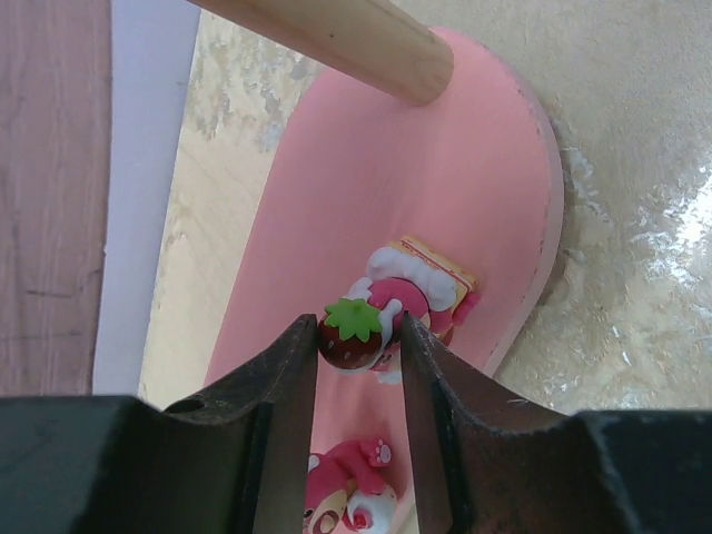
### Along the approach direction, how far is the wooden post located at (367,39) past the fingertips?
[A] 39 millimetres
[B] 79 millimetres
[B] 79 millimetres

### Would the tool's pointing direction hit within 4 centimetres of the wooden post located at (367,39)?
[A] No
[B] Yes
[A] No

